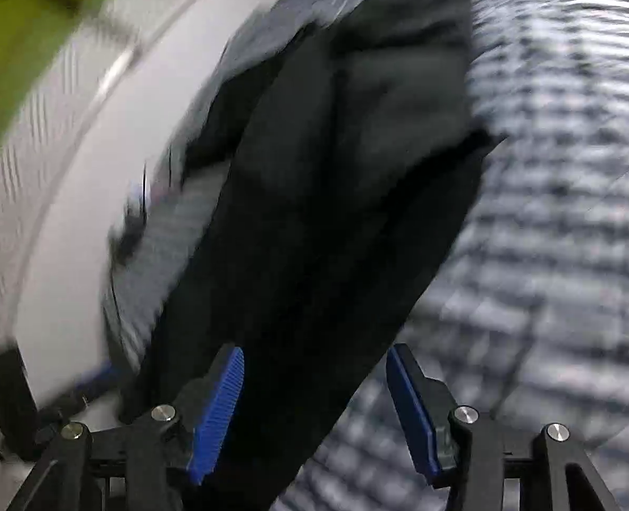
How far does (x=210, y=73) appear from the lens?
29.81 inches

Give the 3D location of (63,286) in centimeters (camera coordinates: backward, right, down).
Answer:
(-54.4, -53.6, 6.3)

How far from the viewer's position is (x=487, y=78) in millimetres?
226

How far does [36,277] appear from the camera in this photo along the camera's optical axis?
49.2 cm

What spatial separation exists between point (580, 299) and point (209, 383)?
0.185 m

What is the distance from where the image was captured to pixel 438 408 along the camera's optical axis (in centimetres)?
7.8

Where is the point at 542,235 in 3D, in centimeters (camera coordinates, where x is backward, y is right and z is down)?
(-16.2, 13.7, -1.3)

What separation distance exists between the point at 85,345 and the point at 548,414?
2.640 feet

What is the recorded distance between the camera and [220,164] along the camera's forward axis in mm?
461

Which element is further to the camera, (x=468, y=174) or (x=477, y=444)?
(x=468, y=174)

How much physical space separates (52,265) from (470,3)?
835 millimetres

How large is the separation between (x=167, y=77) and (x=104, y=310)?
22.99 inches

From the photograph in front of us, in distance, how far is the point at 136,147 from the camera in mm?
651

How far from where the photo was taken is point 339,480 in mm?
166

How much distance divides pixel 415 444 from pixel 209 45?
0.961m

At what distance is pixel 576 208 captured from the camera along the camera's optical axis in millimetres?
151

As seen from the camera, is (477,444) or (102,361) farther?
(102,361)

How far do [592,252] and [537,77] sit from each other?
0.159 metres

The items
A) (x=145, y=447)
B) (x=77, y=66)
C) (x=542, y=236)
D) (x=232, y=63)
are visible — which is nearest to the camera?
(x=145, y=447)

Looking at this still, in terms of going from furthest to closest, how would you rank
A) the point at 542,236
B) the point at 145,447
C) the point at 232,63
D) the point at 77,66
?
the point at 232,63 → the point at 77,66 → the point at 542,236 → the point at 145,447

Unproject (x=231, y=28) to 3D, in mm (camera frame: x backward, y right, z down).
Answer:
(-764, -240, -665)

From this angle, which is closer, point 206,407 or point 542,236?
point 206,407

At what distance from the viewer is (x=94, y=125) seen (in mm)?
553
